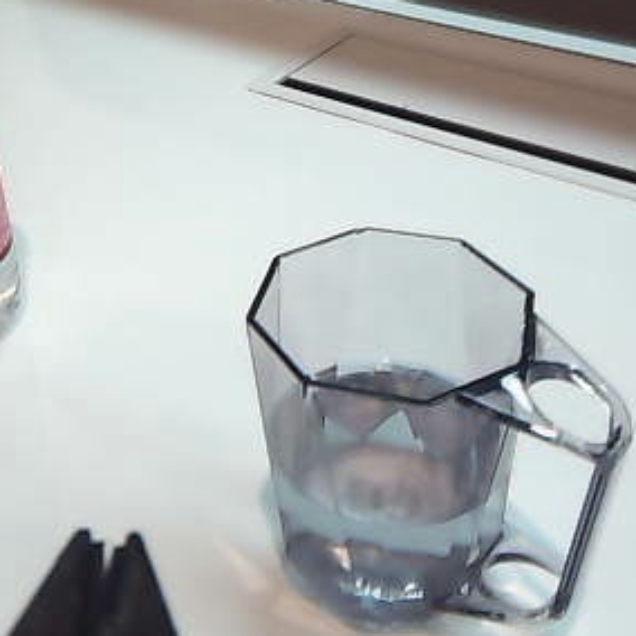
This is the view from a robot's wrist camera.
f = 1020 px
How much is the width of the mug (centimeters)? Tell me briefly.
Approximately 9.8 cm.
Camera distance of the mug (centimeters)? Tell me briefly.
33.9 cm.
